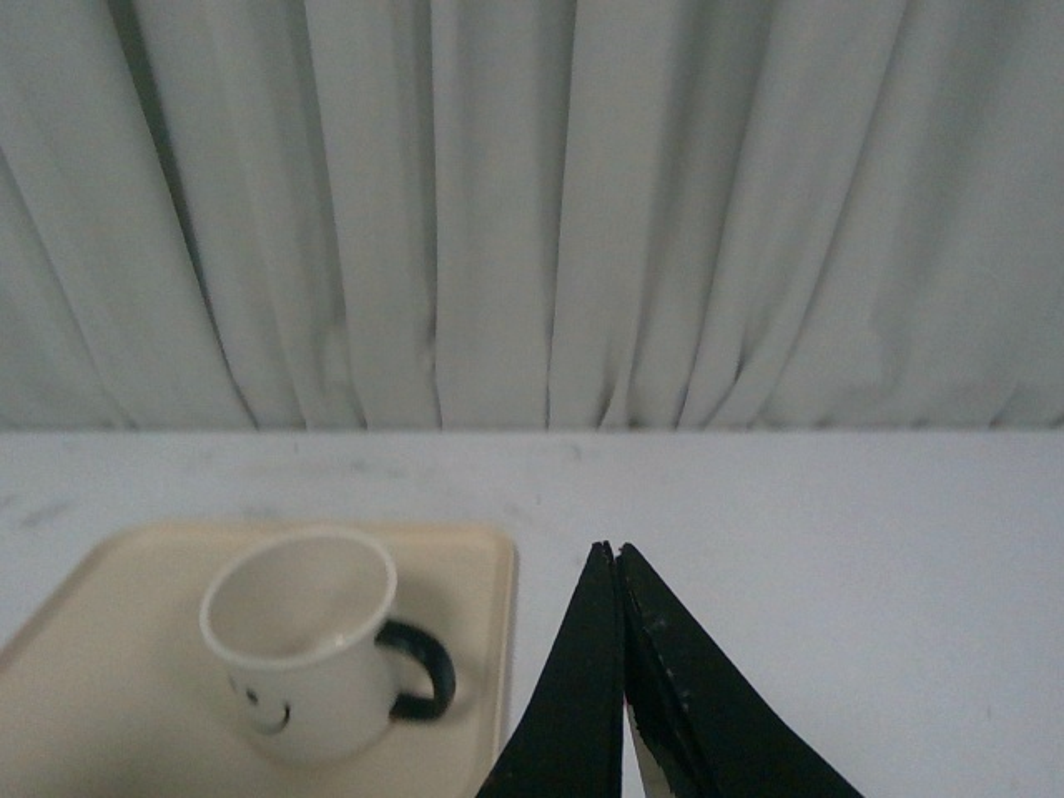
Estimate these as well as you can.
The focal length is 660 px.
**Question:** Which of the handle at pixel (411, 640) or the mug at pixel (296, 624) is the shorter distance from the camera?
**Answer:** handle

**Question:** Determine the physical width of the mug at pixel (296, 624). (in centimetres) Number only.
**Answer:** 7.9

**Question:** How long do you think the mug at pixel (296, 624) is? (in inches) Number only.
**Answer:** 4.7

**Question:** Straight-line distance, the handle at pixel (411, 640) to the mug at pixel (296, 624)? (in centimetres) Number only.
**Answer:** 11.3

